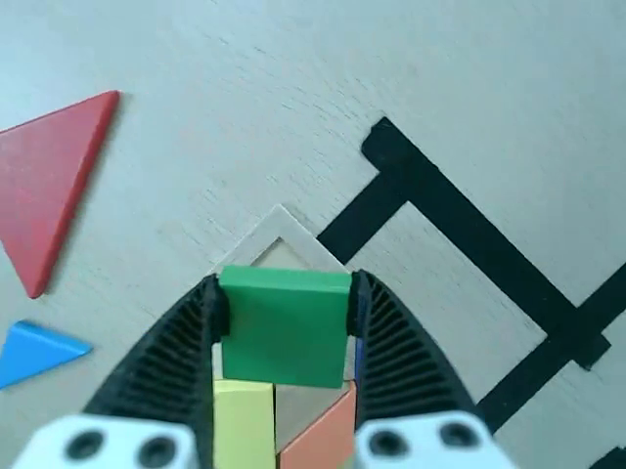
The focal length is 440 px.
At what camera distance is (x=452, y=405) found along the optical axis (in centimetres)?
8.4

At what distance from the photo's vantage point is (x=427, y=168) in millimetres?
202

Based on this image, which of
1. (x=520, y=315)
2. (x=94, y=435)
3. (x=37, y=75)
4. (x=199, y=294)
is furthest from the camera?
(x=520, y=315)

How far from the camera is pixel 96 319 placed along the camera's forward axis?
0.202 meters

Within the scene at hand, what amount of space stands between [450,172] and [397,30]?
0.066 metres

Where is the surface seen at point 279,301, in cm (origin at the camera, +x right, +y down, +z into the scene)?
(-0.8, 2.1, 12.7)

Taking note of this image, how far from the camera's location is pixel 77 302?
0.657 feet

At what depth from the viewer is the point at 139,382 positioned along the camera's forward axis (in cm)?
8.8

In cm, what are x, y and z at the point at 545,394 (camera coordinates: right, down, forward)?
(12.1, 8.4, 22.6)

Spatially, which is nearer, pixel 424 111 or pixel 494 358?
pixel 424 111

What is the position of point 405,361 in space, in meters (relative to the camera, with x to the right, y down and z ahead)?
(0.021, 0.028, 0.095)

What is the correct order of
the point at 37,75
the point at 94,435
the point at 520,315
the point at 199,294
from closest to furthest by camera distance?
the point at 94,435, the point at 199,294, the point at 37,75, the point at 520,315

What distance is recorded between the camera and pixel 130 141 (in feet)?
0.624

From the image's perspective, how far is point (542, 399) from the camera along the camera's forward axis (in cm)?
22.6

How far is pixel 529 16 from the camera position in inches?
7.60

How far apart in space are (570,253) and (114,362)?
22.0cm

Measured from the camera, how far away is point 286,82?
0.191 metres

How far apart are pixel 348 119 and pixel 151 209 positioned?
9.6 centimetres

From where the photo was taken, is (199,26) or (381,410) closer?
(381,410)

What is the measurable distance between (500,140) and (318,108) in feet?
0.274

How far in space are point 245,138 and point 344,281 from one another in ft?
0.306

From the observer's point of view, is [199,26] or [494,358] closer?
[199,26]

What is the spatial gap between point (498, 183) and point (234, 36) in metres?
0.134
